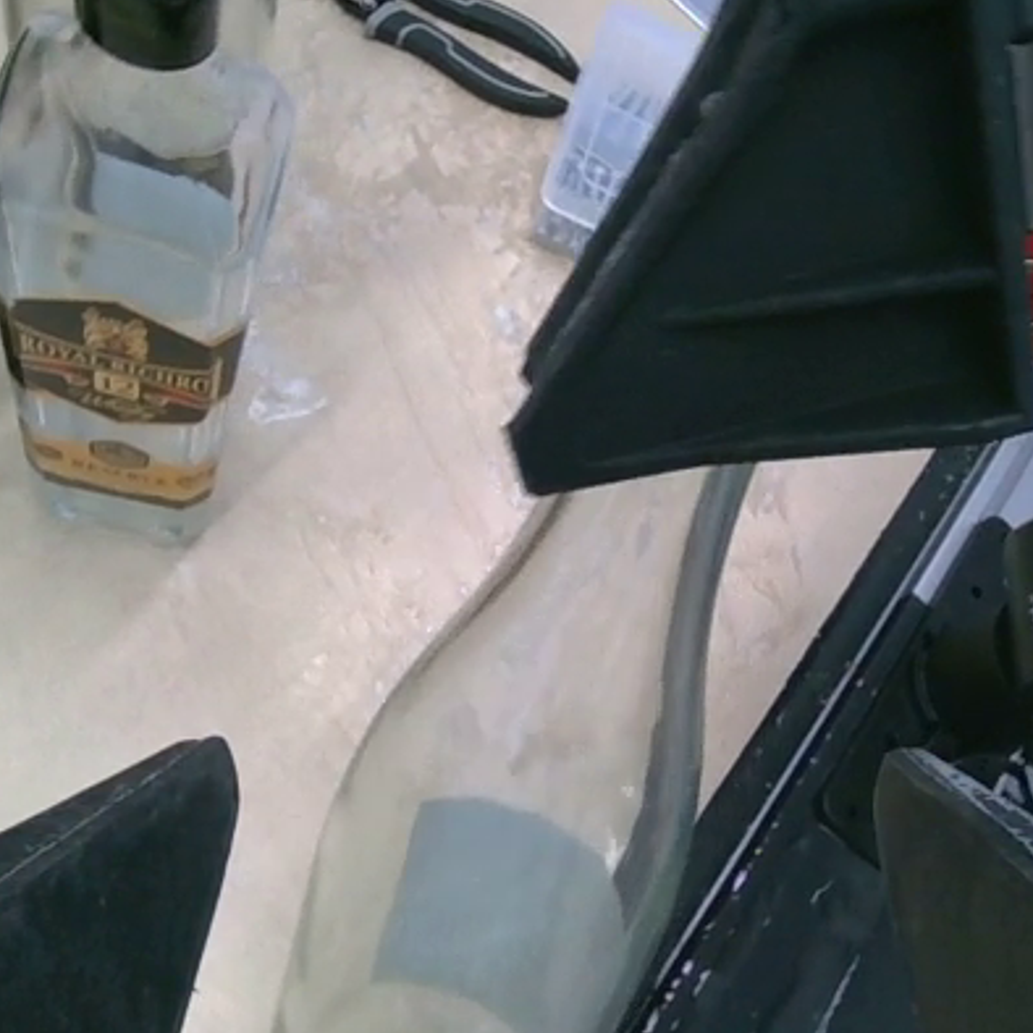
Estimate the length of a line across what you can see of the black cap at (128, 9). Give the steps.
Actual size ≈ 2.8 cm
Edge pixels: (77, 9), (216, 9)
Size in the image = 216 - 77 = 139 px
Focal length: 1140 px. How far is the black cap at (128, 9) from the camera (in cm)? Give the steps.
Depth = focal length × actual size / size in the image = 1140 × 2.8 / 139 = 23.0 cm
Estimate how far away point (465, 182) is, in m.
0.544
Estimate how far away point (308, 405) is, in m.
0.474
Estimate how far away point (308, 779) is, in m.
0.423
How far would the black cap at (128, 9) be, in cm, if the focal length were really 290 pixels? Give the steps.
Depth = focal length × actual size / size in the image = 290 × 2.8 / 139 = 5.8 cm
